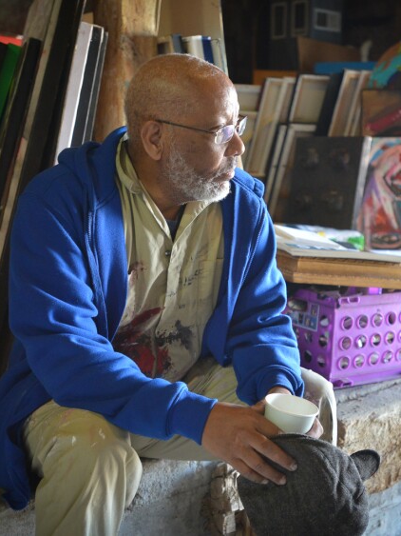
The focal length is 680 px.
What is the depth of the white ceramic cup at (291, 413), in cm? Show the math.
Opposite edges: (264, 413), (319, 413)
Real span ~ 11.2 cm
Span in the image = 319 - 264 = 55 px
Distance = focal length * real span / span in the image = 680 * 11.2 / 55 = 138.5 cm
